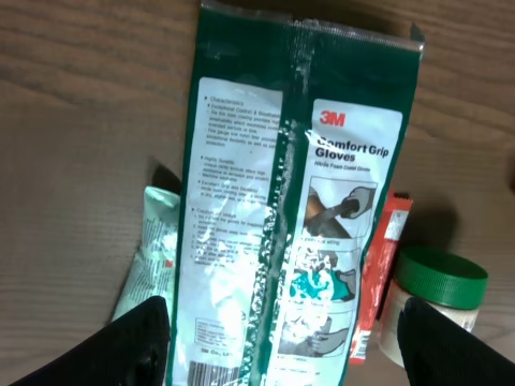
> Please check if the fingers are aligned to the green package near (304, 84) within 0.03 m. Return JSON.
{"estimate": false}
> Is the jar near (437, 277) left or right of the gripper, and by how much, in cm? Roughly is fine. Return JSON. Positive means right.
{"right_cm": 11}
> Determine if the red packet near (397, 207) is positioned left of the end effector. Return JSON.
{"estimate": false}
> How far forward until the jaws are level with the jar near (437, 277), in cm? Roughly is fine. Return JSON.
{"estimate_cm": 13}
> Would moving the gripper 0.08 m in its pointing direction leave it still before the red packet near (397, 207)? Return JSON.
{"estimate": true}
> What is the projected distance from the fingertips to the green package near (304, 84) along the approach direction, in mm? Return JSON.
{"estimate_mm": 148}
